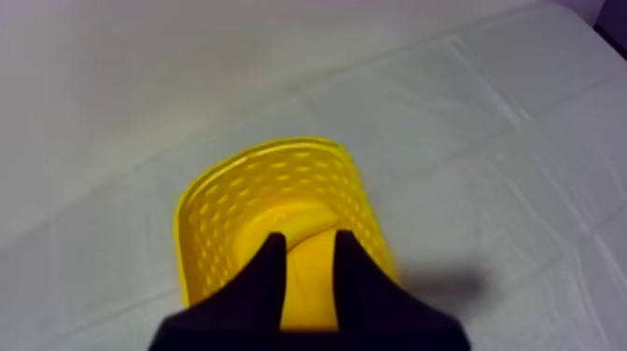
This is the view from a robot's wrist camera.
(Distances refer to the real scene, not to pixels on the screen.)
- distance from pixel column 454, row 150 to pixel column 452, row 96? Round it.
- 9 cm
- Give me the range from the camera to pixel column 117, row 21. Round it.
- 33 cm
- Quick one: pixel column 452, row 96 nearer the lens than pixel column 608, row 274? Write 1 for yes and 0 for no.
- 0
- I'd like the distance from the camera to pixel column 454, row 150. Round it.
- 44 cm
- distance from pixel column 90, row 147 to pixel column 608, row 274? Round it.
- 70 cm
- please estimate depth for pixel column 90, row 147
Round it.
- 44 cm
